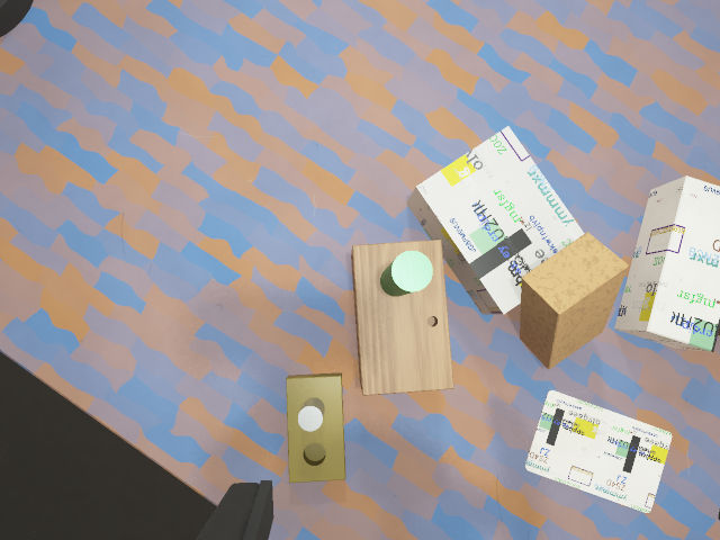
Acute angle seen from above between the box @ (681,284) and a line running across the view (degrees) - 72°
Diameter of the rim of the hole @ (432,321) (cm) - 0.6 cm
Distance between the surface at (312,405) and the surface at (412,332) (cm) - 7.1 cm
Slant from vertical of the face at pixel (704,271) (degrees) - 90°
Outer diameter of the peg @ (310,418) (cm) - 1.4 cm
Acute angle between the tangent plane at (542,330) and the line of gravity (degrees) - 0°
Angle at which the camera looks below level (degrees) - 85°
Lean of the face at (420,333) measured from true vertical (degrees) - 90°
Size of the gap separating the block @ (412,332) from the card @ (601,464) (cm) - 7.4 cm
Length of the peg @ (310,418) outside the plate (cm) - 2.7 cm
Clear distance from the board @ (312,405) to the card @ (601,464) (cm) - 11.6 cm
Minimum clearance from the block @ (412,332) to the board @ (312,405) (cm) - 1.1 cm
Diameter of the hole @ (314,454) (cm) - 1.4 cm
